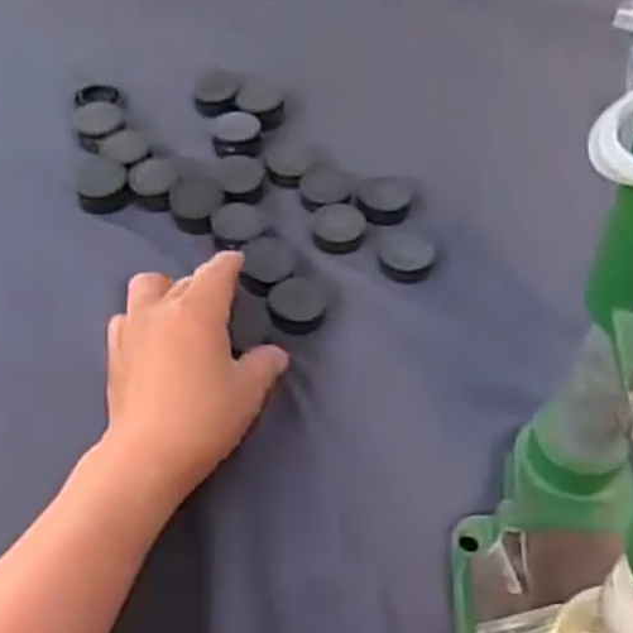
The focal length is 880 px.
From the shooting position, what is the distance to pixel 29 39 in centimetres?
66.9

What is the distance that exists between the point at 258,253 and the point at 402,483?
0.540 feet

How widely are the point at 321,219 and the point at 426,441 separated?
0.169 metres

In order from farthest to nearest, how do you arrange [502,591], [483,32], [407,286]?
[483,32] > [407,286] > [502,591]

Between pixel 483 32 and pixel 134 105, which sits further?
pixel 483 32

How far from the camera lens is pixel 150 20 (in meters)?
0.697

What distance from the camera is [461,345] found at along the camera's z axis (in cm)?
49.0

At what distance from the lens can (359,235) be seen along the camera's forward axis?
54.1cm

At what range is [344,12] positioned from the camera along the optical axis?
0.716m

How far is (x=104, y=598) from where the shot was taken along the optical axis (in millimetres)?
345

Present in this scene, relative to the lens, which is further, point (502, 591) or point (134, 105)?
point (134, 105)

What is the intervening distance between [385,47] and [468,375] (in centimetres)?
32.4

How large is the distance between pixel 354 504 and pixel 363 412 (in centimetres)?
5.6

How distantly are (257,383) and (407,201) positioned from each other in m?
0.179

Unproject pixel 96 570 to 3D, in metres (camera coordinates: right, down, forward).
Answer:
(-0.087, 0.100, 0.340)

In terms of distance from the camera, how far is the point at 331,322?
501 mm

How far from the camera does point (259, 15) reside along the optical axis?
71.0 cm

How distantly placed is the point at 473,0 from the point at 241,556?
50.6 centimetres

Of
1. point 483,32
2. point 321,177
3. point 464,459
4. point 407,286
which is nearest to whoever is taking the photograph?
point 464,459

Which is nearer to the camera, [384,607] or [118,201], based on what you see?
[384,607]

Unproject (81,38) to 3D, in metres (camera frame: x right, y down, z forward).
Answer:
(-0.178, -0.210, 0.676)

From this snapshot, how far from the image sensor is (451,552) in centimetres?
40.8

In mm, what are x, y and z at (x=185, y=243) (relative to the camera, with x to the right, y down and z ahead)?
(-80, -44, 536)
